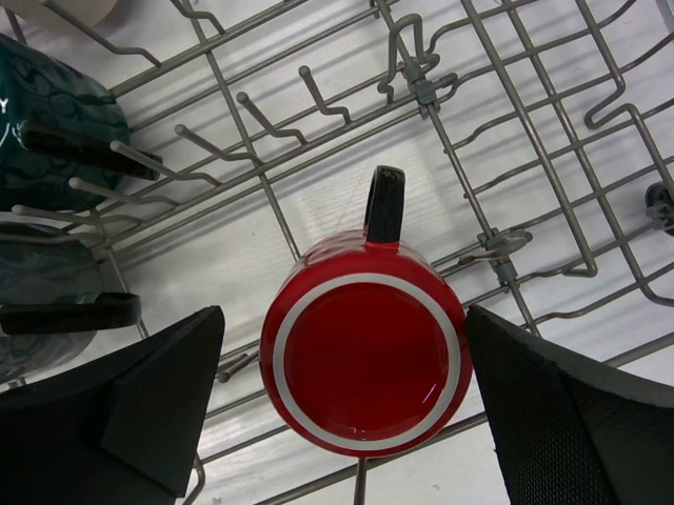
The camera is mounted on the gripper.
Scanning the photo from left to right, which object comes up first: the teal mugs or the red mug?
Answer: the teal mugs
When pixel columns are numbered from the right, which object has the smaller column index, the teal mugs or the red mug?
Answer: the red mug
